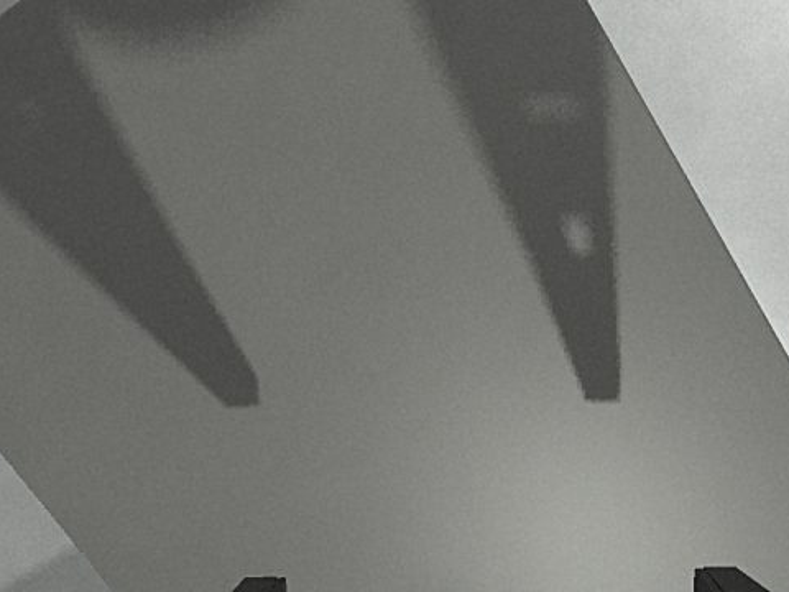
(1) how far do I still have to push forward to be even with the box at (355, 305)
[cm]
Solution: About 3.1 centimetres
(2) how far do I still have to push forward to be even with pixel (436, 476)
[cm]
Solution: About 3.2 centimetres
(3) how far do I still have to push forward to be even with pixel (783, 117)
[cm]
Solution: About 8.6 centimetres
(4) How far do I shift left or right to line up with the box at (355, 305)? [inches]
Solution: 0.9 inches to the left
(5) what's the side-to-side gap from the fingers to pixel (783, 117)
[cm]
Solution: 8.3 centimetres to the right
